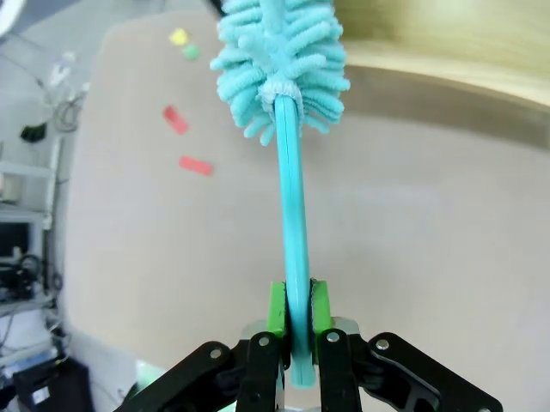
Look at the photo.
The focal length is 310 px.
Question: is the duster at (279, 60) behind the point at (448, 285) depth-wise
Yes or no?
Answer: no

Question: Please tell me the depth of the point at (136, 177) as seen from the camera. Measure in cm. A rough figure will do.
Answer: around 45 cm

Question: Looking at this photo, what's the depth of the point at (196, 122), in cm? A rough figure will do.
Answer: around 42 cm

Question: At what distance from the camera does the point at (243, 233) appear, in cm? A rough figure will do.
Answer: around 41 cm

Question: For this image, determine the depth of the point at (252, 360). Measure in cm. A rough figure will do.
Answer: around 10 cm

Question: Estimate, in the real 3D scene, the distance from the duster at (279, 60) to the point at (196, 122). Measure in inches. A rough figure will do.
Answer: around 13 in

